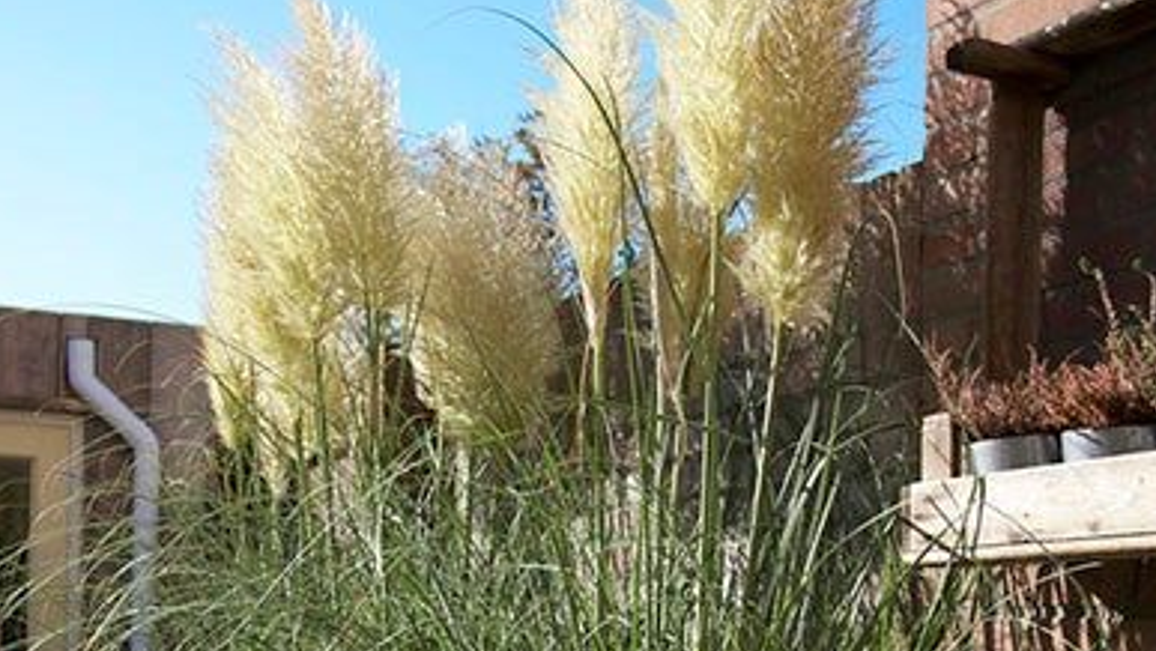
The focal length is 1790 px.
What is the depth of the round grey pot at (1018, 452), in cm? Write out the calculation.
Edge pixels: (967, 460), (1058, 447)
Real size ≈ 10.0 cm
Apparent size = √((1058 − 967)² + (460 − 447)²) = 92 px
Depth = focal length × real size / apparent size = 1790 × 10.0 / 92 = 194.6 cm
